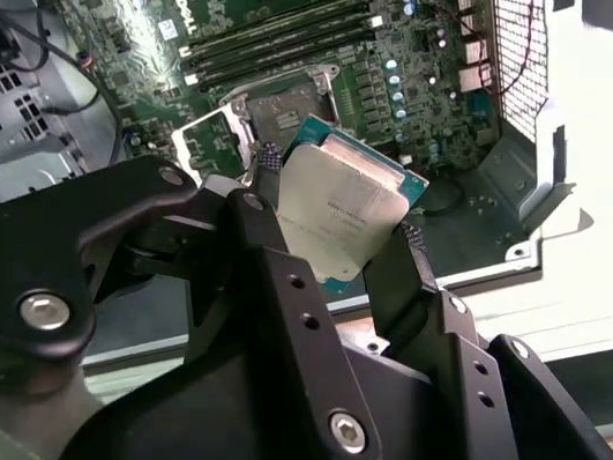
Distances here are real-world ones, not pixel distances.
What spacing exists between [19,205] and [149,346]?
0.884 ft

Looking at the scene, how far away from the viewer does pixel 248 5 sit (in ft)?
1.136

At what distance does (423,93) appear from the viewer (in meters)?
0.379

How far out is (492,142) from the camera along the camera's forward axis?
37.8 centimetres

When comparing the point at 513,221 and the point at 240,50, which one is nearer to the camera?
the point at 513,221

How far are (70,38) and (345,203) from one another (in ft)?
1.096

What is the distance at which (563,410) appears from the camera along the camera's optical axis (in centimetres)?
9.4

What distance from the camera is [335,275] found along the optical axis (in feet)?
0.523

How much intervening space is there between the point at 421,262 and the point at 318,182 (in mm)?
39

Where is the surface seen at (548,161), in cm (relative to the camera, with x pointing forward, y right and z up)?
(26.9, 14.1, 4.0)

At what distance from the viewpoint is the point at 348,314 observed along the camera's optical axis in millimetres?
308

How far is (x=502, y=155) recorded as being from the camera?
33.9 cm

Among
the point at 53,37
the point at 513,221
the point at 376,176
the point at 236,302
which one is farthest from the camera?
the point at 53,37

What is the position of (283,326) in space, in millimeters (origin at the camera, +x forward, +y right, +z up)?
(74, -4, -16)

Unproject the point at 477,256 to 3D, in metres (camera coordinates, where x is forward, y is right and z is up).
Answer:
(0.305, 0.113, -0.017)

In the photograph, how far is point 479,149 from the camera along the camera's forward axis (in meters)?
0.400

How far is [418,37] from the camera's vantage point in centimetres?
35.8

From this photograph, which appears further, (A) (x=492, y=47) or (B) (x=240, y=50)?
(B) (x=240, y=50)

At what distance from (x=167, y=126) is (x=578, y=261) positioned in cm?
32.8

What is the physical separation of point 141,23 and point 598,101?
391 mm

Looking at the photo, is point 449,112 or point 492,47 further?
point 449,112

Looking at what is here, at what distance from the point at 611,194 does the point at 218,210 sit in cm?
47.2

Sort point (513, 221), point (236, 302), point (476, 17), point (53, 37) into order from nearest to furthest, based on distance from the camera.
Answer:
point (236, 302) < point (513, 221) < point (476, 17) < point (53, 37)
